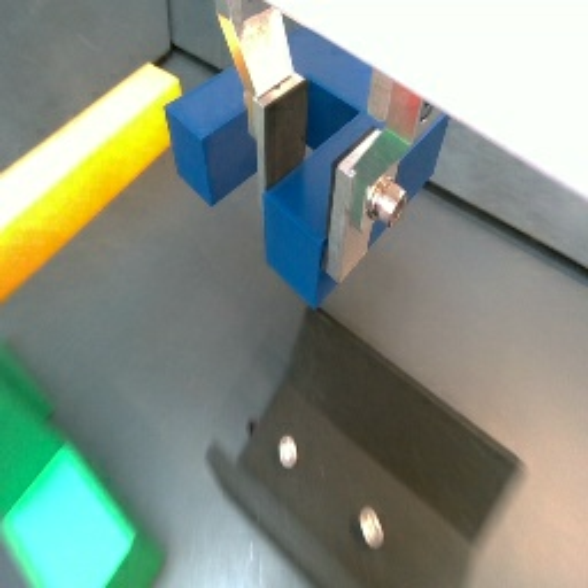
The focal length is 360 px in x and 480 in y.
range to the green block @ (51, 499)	15.3 centimeters
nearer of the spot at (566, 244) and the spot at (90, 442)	the spot at (90, 442)
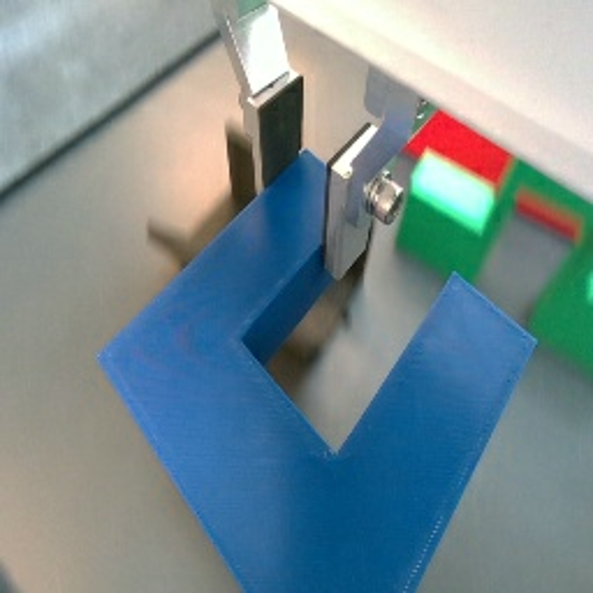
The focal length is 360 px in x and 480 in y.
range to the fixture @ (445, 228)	24.3 centimeters
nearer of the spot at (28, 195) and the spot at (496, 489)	the spot at (496, 489)
